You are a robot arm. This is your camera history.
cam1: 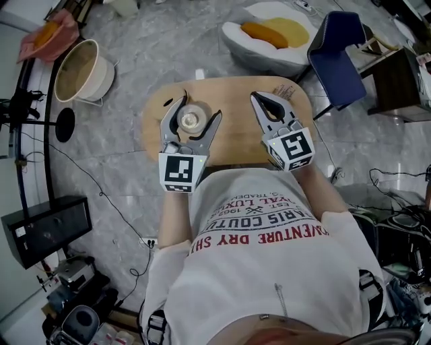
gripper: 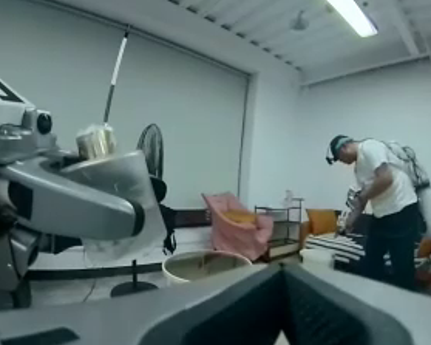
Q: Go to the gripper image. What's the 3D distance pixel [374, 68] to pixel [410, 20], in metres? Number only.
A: 0.95
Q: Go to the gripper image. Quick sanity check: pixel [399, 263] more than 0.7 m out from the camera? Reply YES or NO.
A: YES
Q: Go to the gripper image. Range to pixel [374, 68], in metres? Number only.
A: 2.57
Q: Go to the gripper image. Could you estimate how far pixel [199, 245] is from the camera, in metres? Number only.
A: 2.80
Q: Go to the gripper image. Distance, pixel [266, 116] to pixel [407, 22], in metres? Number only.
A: 2.21
